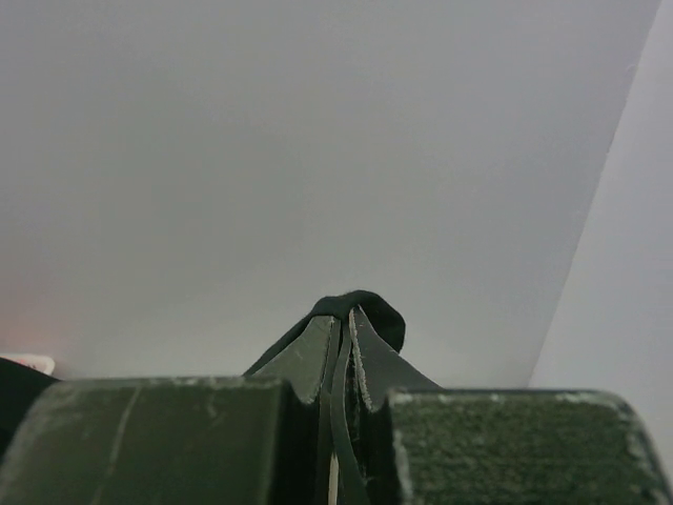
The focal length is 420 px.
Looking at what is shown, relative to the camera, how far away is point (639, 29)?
1.642 feet

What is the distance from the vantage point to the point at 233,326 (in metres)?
0.760

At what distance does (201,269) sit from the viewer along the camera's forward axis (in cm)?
69.0

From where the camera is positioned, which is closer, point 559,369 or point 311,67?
point 311,67

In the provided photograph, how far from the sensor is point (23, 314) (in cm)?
75.1

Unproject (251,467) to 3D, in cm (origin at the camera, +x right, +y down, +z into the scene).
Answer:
(-0.7, 1.7, 3.3)

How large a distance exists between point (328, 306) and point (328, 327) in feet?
0.073

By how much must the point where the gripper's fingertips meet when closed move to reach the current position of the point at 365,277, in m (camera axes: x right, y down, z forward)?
(0.036, 0.013, 0.550)

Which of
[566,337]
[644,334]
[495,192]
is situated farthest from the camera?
[566,337]

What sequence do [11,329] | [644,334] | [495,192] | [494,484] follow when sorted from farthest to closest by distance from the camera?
1. [11,329]
2. [495,192]
3. [644,334]
4. [494,484]

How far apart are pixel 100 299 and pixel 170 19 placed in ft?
1.591

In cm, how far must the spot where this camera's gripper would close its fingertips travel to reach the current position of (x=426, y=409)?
11.7

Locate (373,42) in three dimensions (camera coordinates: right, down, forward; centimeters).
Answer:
(3.6, -26.8, 50.8)

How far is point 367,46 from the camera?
511 mm

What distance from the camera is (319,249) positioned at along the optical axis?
66.9cm

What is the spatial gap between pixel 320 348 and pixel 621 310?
1.957 ft

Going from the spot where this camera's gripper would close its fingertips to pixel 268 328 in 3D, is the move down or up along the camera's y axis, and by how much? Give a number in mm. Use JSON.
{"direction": "down", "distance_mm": 110}

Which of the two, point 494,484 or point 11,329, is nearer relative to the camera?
point 494,484

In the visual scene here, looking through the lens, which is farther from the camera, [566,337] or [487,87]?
[566,337]

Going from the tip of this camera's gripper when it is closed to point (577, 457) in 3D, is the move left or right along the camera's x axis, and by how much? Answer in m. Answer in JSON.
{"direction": "right", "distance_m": 0.019}

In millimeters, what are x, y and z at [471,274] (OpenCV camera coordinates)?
(214, 25, 698)

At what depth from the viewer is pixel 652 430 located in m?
0.490

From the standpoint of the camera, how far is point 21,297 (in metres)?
0.728

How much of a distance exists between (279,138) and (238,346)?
41.3cm

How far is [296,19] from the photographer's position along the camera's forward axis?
0.495 meters

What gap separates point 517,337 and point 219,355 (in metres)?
0.573

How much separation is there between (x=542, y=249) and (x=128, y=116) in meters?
0.650
